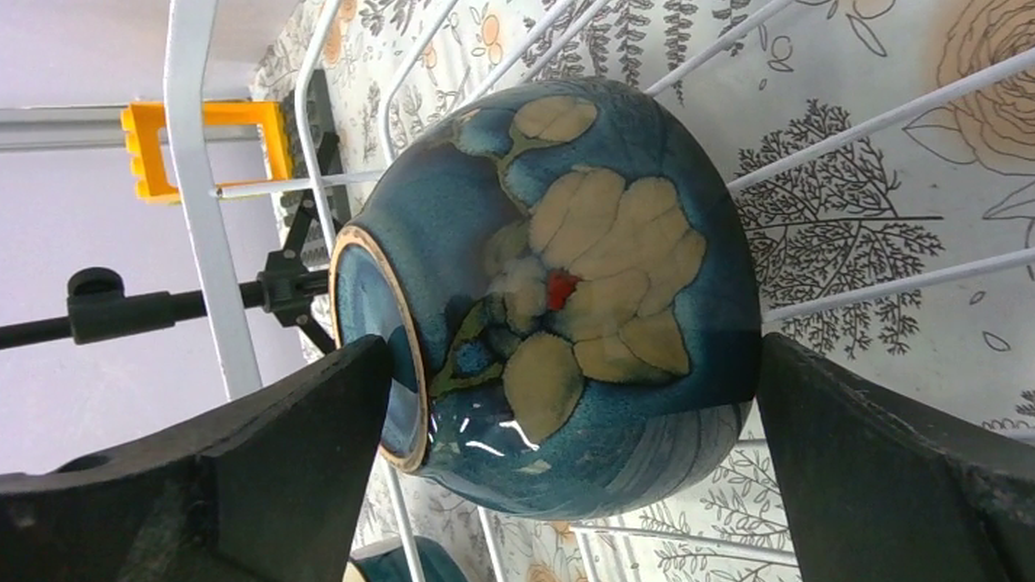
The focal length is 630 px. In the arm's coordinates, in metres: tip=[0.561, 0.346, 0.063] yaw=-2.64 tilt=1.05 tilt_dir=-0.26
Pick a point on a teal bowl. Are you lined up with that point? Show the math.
Teal bowl: at (542, 267)
Where the gripper would land, going straight down: (573, 348)
Gap right in the image ≈ 0.010 m, ignoring height (the point only appears left of the landing spot because of the viewpoint)
Gap up in the image ≈ 0.024 m
Image right, in the arm's axes = (cos(yaw), sin(yaw)) = (cos(-2.64), sin(-2.64)) = (-0.877, -0.481)
Image up, in the arm's axes = (-sin(yaw), cos(yaw)) = (0.481, -0.877)
Move = gap right × image right + gap up × image up = 0.010 × (-0.877, -0.481) + 0.024 × (0.481, -0.877) = (0.003, -0.026) m
Goal = tip + move = (0.561, 0.346) + (0.003, -0.026) = (0.564, 0.320) m
Length of the move = √(0.003² + (-0.026)²) = 0.026 m
Lined up (within 0.02 m)? 0.026 ≥ 0.02, so no
